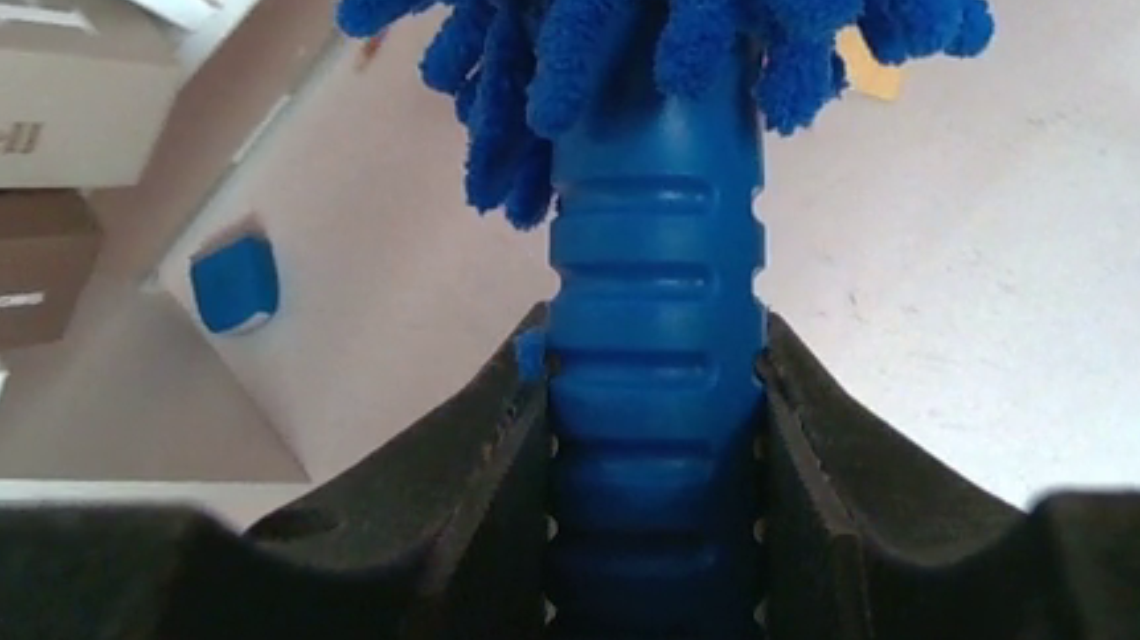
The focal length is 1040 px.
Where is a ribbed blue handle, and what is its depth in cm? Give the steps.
Location: (657, 247)
Edge pixels: (554, 425), (755, 425)
Size in the image = 755 - 554 = 201 px
Physical size ~ 2.1 cm
Distance from the camera = focal length * physical size / size in the image = 1040 * 2.1 / 201 = 10.9 cm
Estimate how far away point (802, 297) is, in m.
0.485
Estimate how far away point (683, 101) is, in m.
0.108
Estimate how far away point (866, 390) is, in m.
0.466
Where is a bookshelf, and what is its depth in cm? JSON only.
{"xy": [1122, 247], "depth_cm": 44.8}
